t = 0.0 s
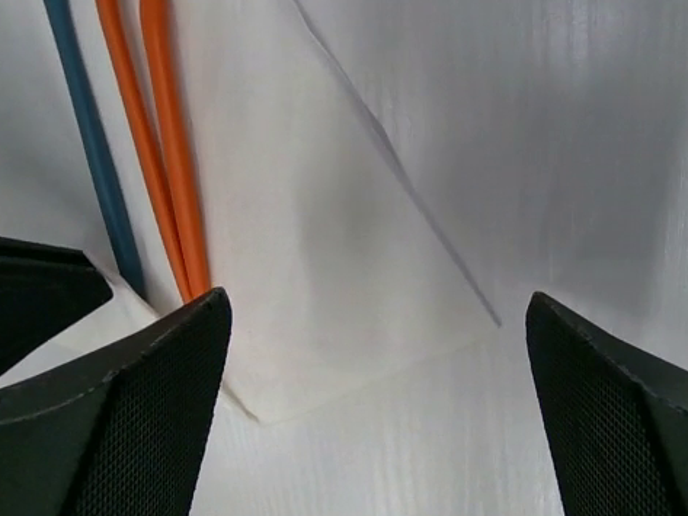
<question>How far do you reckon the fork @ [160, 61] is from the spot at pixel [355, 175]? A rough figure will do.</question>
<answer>7 centimetres</answer>
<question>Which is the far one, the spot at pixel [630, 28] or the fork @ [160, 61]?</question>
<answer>The fork @ [160, 61]</answer>
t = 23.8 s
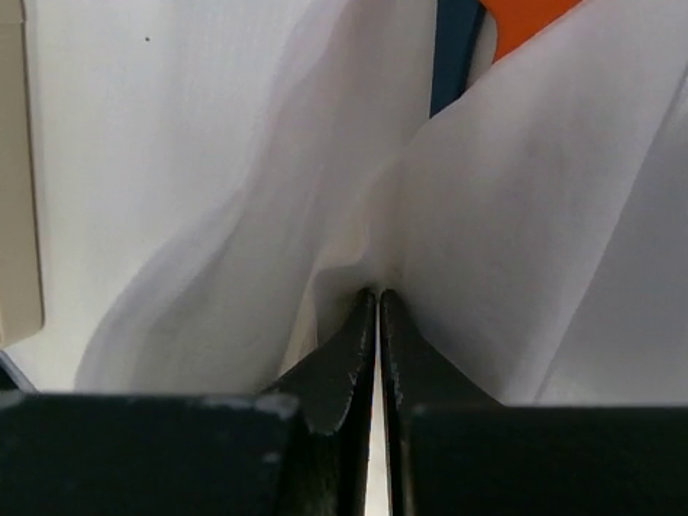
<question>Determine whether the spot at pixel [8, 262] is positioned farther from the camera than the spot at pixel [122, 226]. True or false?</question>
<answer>True</answer>
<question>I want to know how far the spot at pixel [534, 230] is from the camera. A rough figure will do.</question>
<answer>12 centimetres</answer>
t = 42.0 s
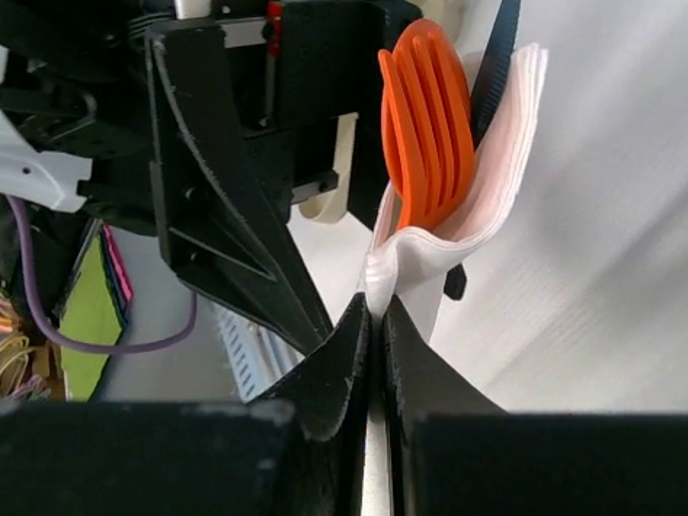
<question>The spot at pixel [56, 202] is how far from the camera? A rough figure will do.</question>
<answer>45 centimetres</answer>
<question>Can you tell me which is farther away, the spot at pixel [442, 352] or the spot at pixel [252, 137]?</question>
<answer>The spot at pixel [442, 352]</answer>
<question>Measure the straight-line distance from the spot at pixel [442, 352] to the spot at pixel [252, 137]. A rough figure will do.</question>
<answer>19 centimetres</answer>
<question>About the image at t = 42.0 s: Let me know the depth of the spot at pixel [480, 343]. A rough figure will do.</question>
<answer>33 centimetres</answer>
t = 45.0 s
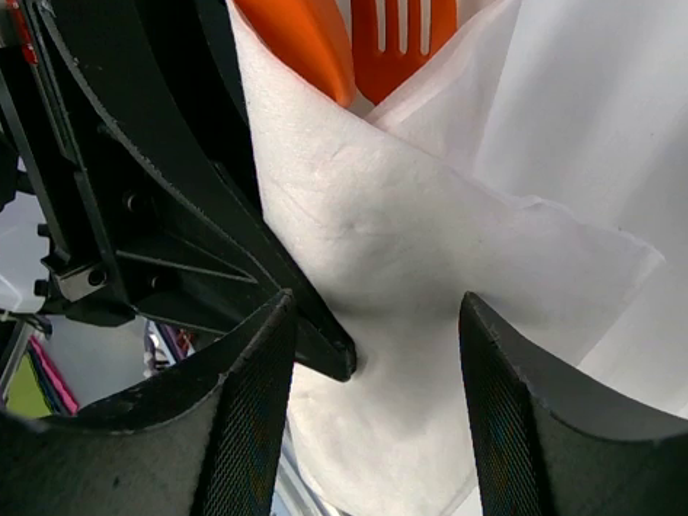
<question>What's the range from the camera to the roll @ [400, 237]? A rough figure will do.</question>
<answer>13 centimetres</answer>
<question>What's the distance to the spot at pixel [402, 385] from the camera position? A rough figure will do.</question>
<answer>16 centimetres</answer>
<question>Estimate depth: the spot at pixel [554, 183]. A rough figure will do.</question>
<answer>33 centimetres</answer>
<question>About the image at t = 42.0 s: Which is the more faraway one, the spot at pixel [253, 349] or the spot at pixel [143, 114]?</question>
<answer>The spot at pixel [253, 349]</answer>
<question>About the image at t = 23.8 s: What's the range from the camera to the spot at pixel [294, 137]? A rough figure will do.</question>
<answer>15 centimetres</answer>
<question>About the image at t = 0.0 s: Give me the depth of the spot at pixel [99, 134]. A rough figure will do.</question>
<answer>21 centimetres</answer>
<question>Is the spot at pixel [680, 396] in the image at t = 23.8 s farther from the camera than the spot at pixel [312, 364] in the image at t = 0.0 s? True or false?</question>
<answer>False</answer>
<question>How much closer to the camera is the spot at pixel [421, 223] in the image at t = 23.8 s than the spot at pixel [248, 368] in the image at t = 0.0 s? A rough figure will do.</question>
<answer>9 centimetres</answer>
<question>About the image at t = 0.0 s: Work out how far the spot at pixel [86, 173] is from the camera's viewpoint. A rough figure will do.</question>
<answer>22 centimetres</answer>
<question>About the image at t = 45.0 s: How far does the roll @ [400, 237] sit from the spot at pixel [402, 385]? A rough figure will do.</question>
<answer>5 centimetres</answer>
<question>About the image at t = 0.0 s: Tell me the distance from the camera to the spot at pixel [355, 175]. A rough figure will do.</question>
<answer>17 centimetres</answer>
